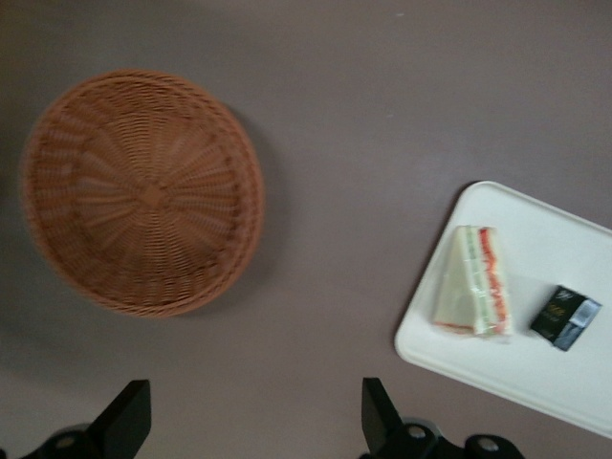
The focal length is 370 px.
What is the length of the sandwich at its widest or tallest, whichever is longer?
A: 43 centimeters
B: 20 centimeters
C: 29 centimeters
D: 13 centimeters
D
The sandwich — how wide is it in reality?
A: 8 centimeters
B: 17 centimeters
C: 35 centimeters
A
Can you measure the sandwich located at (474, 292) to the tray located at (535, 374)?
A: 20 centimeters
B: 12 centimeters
A
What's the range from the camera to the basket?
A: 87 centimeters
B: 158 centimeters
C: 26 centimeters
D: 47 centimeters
D
